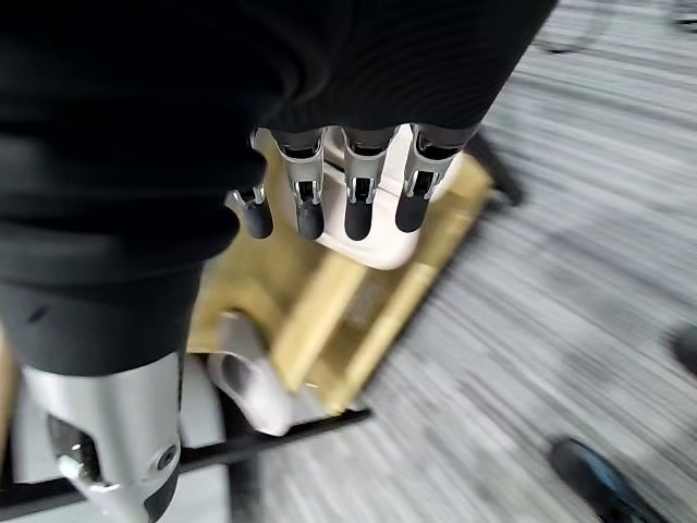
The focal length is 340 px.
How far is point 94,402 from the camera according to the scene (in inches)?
2.56

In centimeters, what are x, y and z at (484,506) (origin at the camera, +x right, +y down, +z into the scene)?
(28.3, 42.3, 64.3)

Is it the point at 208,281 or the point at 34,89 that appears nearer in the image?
the point at 34,89

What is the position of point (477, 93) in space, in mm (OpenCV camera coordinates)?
(31, -39, 73)

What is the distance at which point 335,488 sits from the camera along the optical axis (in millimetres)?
901

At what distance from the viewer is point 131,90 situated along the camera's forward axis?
45mm

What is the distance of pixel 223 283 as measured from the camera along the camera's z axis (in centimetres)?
67.0

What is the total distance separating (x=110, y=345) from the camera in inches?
2.41

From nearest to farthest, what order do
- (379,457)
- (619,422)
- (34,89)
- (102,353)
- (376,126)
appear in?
(34,89)
(102,353)
(376,126)
(619,422)
(379,457)

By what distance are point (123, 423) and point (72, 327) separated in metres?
0.024

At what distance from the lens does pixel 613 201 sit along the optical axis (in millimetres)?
553

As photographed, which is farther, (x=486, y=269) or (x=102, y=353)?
(x=486, y=269)

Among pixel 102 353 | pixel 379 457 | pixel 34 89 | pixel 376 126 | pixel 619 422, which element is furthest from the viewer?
pixel 379 457

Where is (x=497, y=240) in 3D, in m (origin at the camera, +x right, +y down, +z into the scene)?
(0.322, -0.075, 0.672)

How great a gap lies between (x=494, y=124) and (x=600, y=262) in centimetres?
32.8

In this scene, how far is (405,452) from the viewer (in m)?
0.770

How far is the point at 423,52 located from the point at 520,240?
672 mm

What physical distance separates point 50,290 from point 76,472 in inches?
1.73

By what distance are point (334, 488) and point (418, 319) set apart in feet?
1.674

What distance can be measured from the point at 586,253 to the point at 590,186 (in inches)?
4.40

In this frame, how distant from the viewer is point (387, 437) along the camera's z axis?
0.807 m

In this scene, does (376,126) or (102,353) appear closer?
(102,353)

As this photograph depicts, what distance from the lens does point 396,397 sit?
796 millimetres
